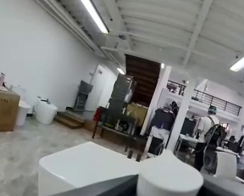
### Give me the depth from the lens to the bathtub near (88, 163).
around 94.8 cm

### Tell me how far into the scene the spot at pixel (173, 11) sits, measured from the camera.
around 190.8 cm

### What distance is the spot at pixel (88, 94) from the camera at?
around 516.3 cm

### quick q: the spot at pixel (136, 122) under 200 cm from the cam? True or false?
false

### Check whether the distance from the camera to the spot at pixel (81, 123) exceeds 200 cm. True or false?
true

